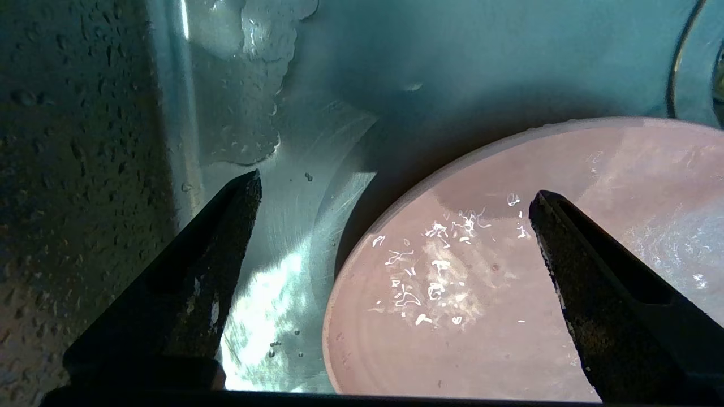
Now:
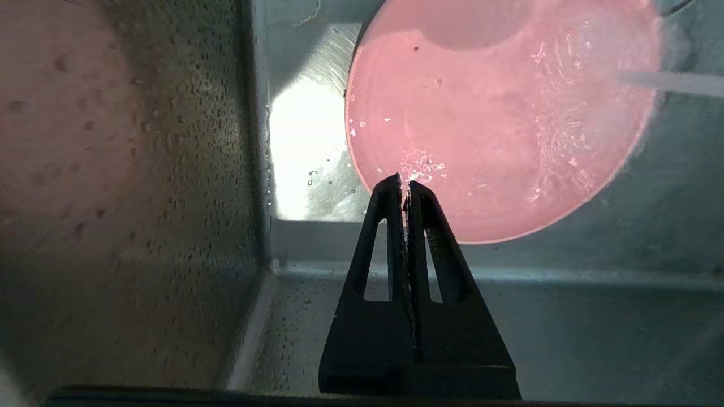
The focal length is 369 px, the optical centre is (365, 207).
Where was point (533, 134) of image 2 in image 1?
hidden
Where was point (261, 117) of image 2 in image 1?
hidden
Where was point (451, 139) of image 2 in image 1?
[483, 333]
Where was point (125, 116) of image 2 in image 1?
out of view
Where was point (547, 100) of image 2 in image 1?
hidden
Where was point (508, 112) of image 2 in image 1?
hidden
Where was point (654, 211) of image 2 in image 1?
out of view
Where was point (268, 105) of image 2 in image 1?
hidden
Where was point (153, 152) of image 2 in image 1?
out of view
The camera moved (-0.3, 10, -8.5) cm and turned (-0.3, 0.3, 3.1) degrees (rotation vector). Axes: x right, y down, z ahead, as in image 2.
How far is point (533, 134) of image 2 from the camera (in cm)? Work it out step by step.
In image 1: hidden, so can't triangulate
Estimated depth ≈ 25.0 cm
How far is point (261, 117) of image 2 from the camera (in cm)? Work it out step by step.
In image 1: hidden, so can't triangulate
Estimated depth ≈ 25.1 cm
